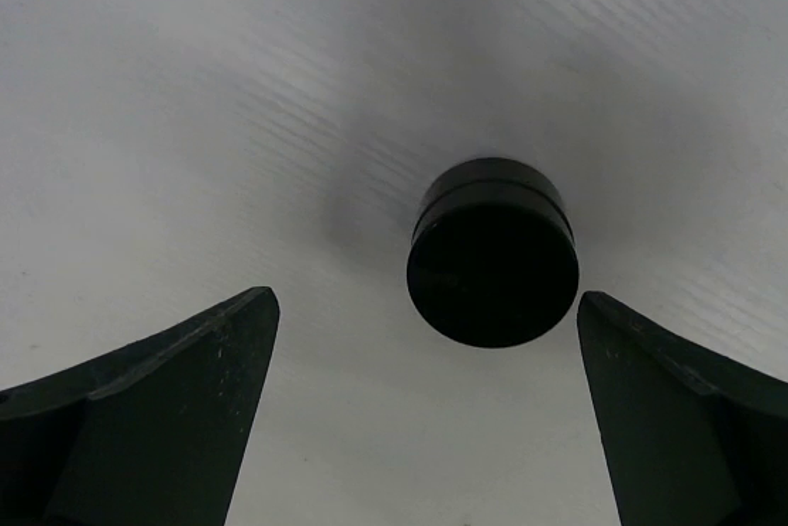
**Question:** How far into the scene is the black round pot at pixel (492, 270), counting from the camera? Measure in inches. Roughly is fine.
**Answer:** About 6 in from the camera.

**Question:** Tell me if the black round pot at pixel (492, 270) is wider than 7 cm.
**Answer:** No.

